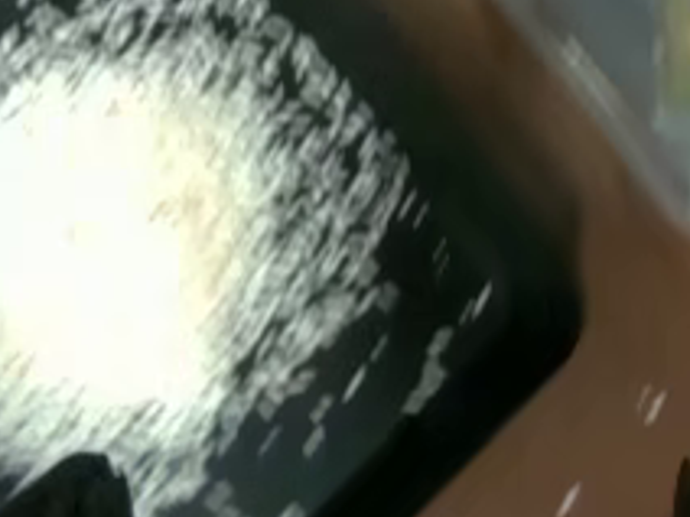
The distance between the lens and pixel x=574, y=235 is 36.6 cm.
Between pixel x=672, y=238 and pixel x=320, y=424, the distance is 14.1 cm.
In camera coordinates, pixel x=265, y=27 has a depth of 33.9 cm.
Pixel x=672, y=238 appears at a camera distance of 37.4 cm.
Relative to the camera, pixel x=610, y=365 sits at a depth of 36.9 cm.
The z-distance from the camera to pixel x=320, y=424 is 34.2 cm.
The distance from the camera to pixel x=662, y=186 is 37.1 cm.
